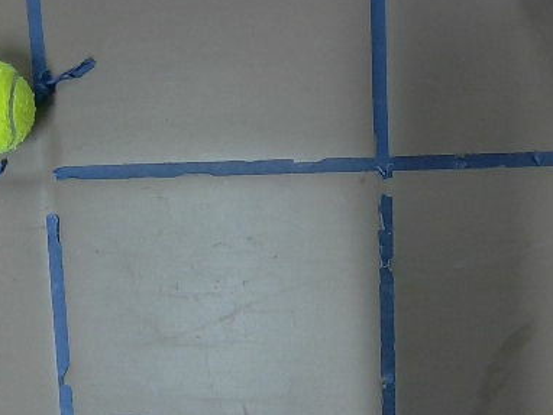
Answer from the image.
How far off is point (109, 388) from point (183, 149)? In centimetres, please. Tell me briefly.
Best guess: 19.0 cm.
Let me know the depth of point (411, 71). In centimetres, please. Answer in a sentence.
Its depth is about 45.3 cm.
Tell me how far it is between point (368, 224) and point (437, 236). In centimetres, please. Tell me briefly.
Around 4.9 cm, point to point.
